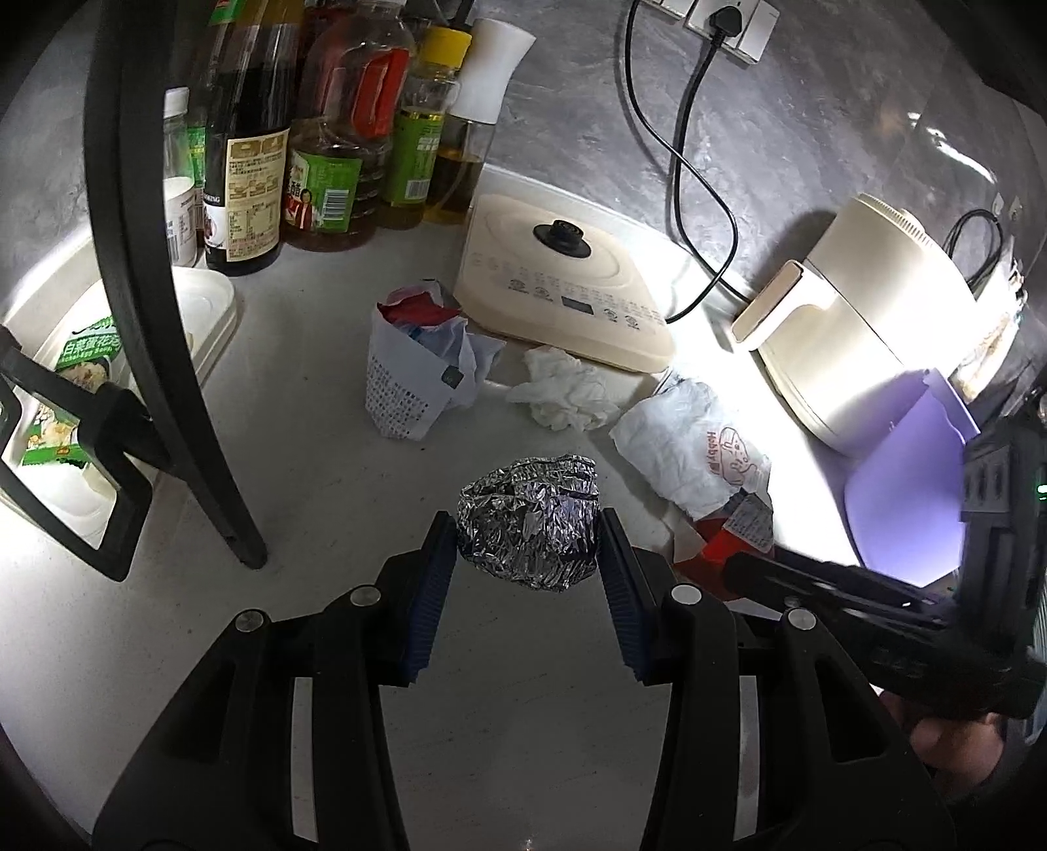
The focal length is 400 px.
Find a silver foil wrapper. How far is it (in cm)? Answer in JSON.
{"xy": [529, 518], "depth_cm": 10.4}
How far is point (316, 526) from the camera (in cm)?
14.5
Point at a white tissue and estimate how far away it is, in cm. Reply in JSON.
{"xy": [565, 391], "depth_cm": 22.9}
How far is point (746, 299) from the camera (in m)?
0.457
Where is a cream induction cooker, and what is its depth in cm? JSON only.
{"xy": [547, 279], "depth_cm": 28.6}
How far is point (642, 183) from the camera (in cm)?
38.0
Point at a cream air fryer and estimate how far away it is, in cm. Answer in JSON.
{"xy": [845, 329], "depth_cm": 29.5}
